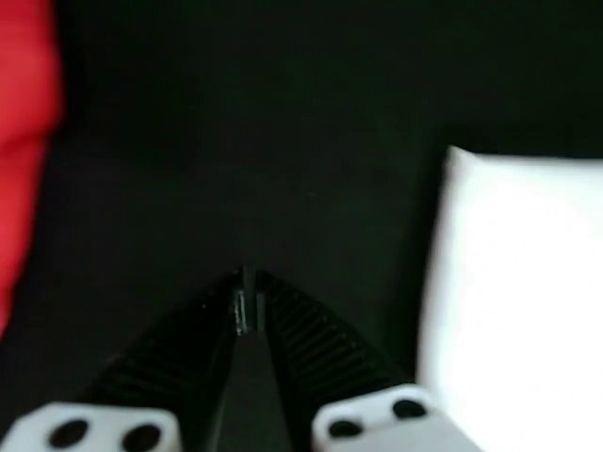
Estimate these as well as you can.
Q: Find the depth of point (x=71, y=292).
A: about 15.6 cm
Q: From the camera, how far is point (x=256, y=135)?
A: about 13.6 cm
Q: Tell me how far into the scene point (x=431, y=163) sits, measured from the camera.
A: about 13.9 cm
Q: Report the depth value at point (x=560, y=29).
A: about 12.4 cm
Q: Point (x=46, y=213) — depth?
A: about 14.6 cm
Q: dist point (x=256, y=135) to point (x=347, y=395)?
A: about 8.4 cm
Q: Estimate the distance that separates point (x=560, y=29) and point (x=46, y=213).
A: about 17.1 cm
